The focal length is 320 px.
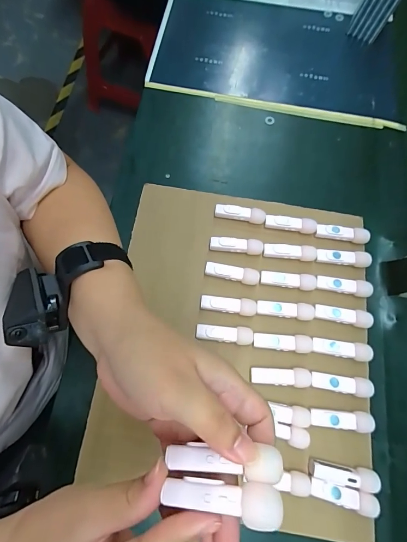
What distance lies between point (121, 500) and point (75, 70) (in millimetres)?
1549

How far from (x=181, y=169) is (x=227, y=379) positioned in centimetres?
31.5

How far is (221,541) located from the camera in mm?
193

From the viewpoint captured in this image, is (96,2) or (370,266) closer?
(370,266)

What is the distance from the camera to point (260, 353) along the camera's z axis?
0.38 metres

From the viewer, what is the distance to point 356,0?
0.51m

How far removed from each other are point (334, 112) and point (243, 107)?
13.8 centimetres

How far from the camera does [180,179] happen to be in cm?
43.3

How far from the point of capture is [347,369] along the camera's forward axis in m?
0.38

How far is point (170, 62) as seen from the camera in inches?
19.42

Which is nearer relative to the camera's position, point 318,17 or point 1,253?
point 1,253

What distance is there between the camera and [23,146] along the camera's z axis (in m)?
0.25

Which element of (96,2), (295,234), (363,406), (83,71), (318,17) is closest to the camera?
(363,406)

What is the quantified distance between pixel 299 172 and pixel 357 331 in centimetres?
22.1

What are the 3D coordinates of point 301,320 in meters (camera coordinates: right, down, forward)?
(0.114, 0.054, 0.389)

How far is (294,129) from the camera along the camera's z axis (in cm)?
46.6

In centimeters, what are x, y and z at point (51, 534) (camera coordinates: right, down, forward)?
(-8.8, 14.9, 19.9)

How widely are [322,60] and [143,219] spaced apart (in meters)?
0.39

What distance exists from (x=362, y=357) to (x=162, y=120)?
40.5cm

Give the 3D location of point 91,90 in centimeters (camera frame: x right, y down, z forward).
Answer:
(-45.0, -72.9, 119.0)

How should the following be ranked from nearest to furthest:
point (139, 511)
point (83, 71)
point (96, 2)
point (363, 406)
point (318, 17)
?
point (139, 511) < point (363, 406) < point (318, 17) < point (96, 2) < point (83, 71)

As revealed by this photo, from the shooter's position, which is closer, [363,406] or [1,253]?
[1,253]

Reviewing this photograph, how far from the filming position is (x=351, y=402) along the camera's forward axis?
1.224ft
